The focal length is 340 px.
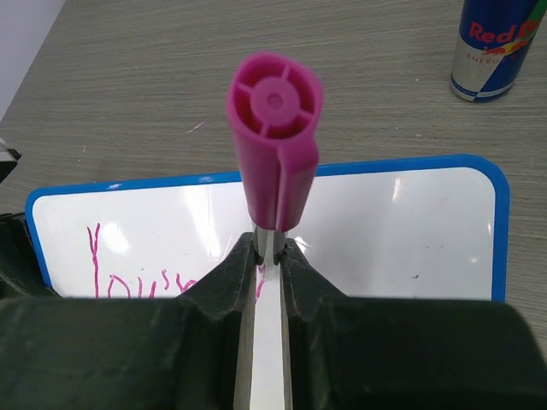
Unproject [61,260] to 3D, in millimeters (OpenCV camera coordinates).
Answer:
(-153, 40, 238)

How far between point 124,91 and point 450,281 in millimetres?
486

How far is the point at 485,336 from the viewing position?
0.032 m

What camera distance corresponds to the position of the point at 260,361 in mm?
207

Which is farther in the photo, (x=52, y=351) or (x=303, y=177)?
(x=303, y=177)

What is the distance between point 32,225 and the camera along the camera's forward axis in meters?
0.237

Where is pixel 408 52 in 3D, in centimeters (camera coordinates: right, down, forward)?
(13.9, -15.8, 34.5)

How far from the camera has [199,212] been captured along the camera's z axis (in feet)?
0.654

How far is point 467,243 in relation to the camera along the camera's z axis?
0.162 meters

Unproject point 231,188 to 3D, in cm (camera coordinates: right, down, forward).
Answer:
(-2.5, -0.9, 19.0)

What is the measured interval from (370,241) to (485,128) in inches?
7.81

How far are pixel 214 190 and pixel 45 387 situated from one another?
0.166m

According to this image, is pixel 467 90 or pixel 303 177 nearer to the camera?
pixel 303 177

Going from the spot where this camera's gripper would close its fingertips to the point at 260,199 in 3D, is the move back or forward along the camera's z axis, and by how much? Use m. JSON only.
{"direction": "back", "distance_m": 0.078}

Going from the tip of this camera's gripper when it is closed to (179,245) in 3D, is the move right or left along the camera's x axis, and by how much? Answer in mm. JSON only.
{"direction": "left", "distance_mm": 56}

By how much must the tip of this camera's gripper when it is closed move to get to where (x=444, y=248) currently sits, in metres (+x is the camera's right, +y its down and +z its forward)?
(0.088, 0.004, 0.016)

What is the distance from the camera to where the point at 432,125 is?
12.21 inches

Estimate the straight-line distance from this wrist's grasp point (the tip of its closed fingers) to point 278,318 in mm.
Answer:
71

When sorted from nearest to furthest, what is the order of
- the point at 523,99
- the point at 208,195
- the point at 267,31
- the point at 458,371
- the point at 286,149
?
the point at 458,371, the point at 286,149, the point at 208,195, the point at 523,99, the point at 267,31

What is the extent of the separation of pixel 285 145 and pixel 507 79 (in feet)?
0.986

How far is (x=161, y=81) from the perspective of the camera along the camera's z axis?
463mm

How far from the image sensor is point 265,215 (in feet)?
0.264

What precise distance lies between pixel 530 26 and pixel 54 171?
55.8cm

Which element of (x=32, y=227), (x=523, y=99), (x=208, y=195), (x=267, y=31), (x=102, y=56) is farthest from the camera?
(x=102, y=56)

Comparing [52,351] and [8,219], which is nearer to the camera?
[52,351]

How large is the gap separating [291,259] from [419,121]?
0.261 meters

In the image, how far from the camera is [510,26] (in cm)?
22.3
